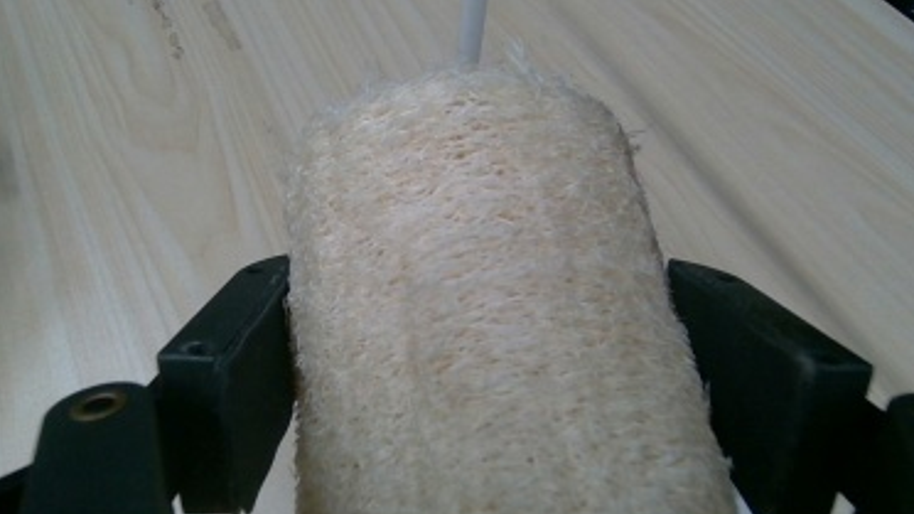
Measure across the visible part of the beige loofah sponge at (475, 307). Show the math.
True span ≈ 5.5 cm
Opposite edges: (293, 314), (669, 300)
Apparent span = √((669 - 293)² + (314 - 300)²) = 376 px
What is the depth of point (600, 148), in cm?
8.0
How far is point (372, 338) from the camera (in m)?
0.070
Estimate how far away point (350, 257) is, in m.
0.074
